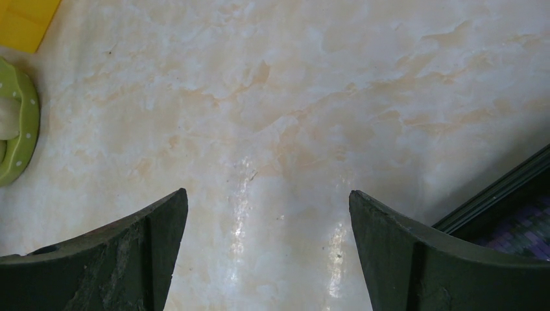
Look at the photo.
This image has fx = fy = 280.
Q1. Would a 11 centimetres advance of the TCP along its approach vector fall short of the green dotted plate at (16, 84)?
A1. yes

Q2. how far do the fingers have to go forward to get to the yellow tray at (25, 14)
A2. approx. 29.7 centimetres

Q3. L/R offset to the yellow tray at (25, 14) from the tips?
A3. 32.1 centimetres left

Q4. Determine whether the green dotted plate at (16, 84) is positioned to the right of the gripper in the frame.
A4. no

